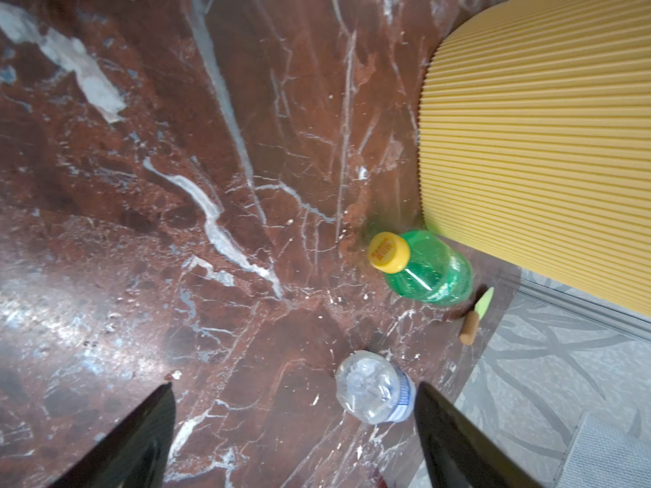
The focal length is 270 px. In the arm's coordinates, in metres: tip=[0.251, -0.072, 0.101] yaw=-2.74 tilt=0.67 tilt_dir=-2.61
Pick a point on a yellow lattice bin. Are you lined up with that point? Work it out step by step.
Yellow lattice bin: pixel (554, 97)
Where the gripper would land, going straight down: (191, 283)
Offset right in the picture ≈ 0.212 m
Offset up in the picture ≈ 0.098 m
Picture right, in the arm's axes = (cos(yaw), sin(yaw)) = (cos(-2.74), sin(-2.74)) = (-0.920, -0.391)
Picture up, in the arm's axes = (-sin(yaw), cos(yaw)) = (0.391, -0.920)
Move = offset right × picture right + offset up × picture up = 0.212 × (-0.920, -0.391) + 0.098 × (0.391, -0.920) = (-0.157, -0.173) m
Goal = tip + move = (0.251, -0.072) + (-0.157, -0.173) = (0.094, -0.245) m
Length of the move = √((-0.157)² + (-0.173)²) = 0.234 m
Lined up (within 0.02 m)? 0.234 ≥ 0.02, so no
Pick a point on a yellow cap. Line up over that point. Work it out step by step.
Yellow cap: pixel (389, 248)
Where the gripper would land, going straight down: (191, 283)
Offset right in the picture ≈ 0.143 m
Offset up in the picture ≈ -0.003 m
Picture right, in the arm's axes = (cos(yaw), sin(yaw)) = (cos(-2.74), sin(-2.74)) = (-0.920, -0.391)
Picture up, in the arm's axes = (-sin(yaw), cos(yaw)) = (0.391, -0.920)
Move = offset right × picture right + offset up × picture up = 0.143 × (-0.920, -0.391) + (-0.003) × (0.391, -0.920) = (-0.133, -0.053) m
Goal = tip + move = (0.251, -0.072) + (-0.133, -0.053) = (0.118, -0.125) m
Length of the move = √((-0.133)² + (-0.053)²) = 0.143 m
Lined up to begin with (within 0.02 m)? 0.143 ≥ 0.02, so no
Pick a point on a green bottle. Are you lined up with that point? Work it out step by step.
Green bottle: pixel (427, 270)
Where the gripper would land, going straight down: (191, 283)
Offset right in the picture ≈ 0.181 m
Offset up in the picture ≈ -0.027 m (measured in the arm's xy plane; from this camera angle, the point appears above the landing spot)
Picture right, in the arm's axes = (cos(yaw), sin(yaw)) = (cos(-2.74), sin(-2.74)) = (-0.920, -0.391)
Picture up, in the arm's axes = (-sin(yaw), cos(yaw)) = (0.391, -0.920)
Move = offset right × picture right + offset up × picture up = 0.181 × (-0.920, -0.391) + (-0.027) × (0.391, -0.920) = (-0.177, -0.046) m
Goal = tip + move = (0.251, -0.072) + (-0.177, -0.046) = (0.074, -0.118) m
Length of the move = √((-0.177)² + (-0.046)²) = 0.183 m
Lined up (within 0.02 m)? 0.183 ≥ 0.02, so no
